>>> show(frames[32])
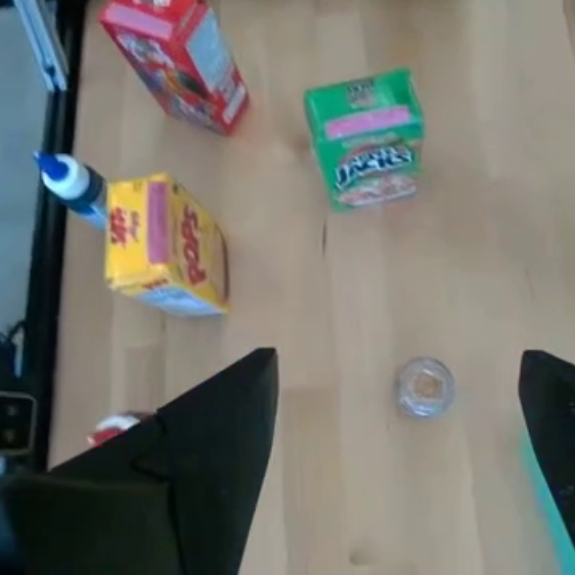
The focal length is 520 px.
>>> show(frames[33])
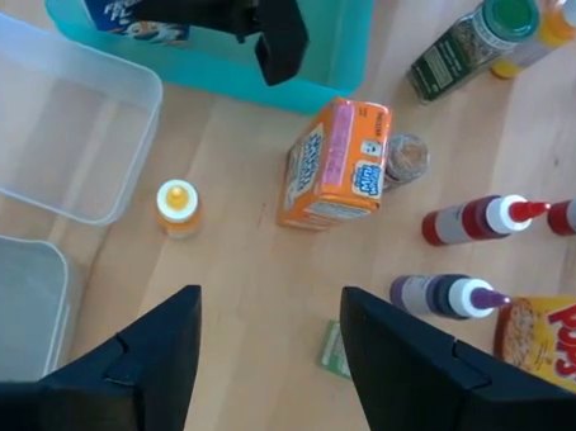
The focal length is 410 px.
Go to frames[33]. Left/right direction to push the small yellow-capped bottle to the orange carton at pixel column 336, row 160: right.
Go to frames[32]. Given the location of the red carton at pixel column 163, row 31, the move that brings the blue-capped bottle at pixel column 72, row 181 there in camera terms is 6.8 cm right, 10.4 cm up and 0.8 cm back.
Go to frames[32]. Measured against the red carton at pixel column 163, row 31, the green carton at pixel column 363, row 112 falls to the right in the image.
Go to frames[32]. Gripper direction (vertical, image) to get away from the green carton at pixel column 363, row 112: down.
